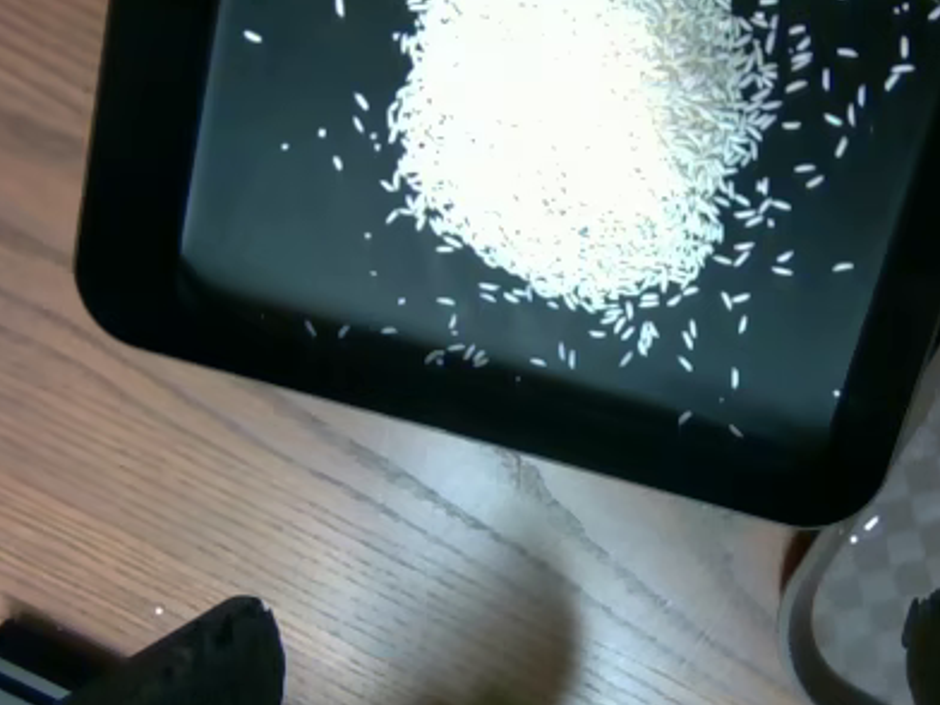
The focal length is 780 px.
Give me the fingertip distance to the black tray at 231,264. (Unit: millimeters) Answer: 243 millimeters.
